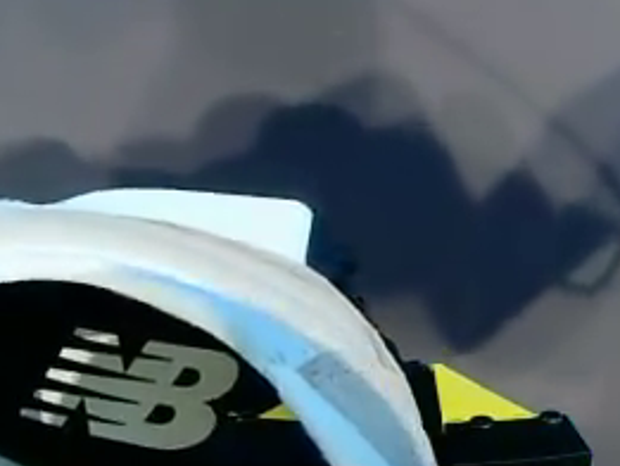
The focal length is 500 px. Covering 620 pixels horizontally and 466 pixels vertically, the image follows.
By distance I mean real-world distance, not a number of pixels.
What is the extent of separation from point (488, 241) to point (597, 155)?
0.329ft

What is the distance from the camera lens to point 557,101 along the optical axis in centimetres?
29.5

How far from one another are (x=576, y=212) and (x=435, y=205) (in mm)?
101

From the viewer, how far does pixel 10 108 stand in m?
0.292

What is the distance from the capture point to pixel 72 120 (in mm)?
293

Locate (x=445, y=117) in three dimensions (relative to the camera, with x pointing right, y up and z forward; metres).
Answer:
(0.083, 0.071, 0.296)

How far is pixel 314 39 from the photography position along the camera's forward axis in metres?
0.289

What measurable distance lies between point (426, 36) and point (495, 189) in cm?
10.6

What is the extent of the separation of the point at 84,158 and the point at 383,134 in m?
0.190

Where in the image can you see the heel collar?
[359,426]

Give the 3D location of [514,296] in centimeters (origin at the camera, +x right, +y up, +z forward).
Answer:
(13.3, -4.4, 31.0)

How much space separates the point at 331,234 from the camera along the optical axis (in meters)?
0.303

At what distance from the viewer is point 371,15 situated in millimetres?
287

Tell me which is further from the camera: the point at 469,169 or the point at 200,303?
the point at 469,169

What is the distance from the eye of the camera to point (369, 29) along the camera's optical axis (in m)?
0.288

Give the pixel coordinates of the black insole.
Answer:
(122, 391)

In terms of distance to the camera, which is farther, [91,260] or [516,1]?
[516,1]

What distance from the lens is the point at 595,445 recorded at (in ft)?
1.076
